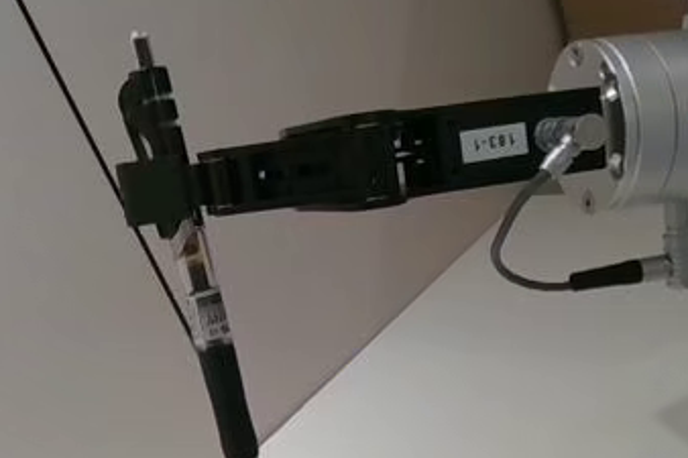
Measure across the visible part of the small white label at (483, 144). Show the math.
True size ~ 2.1 cm
Edge pixels: (460, 148), (526, 138)
Apparent size = sqrt((526 - 460)**2 + (148 - 138)**2) = 67 px
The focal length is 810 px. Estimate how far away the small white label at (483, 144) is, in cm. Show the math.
Distance from the camera = focal length * true size / apparent size = 810 * 2.1 / 67 = 25.4 cm
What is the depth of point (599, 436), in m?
0.487
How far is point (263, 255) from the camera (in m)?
0.601
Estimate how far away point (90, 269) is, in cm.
49.8
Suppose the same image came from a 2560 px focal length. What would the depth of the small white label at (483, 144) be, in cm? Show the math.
Distance from the camera = focal length * true size / apparent size = 2560 * 2.1 / 67 = 80.2 cm
